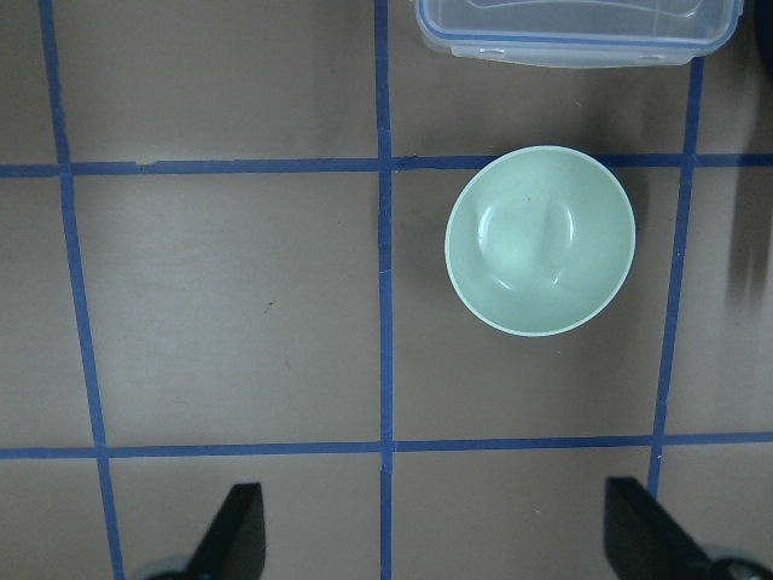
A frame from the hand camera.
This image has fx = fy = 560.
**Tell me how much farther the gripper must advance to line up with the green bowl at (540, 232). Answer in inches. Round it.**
11 inches

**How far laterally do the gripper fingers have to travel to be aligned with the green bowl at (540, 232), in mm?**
Right by 104 millimeters

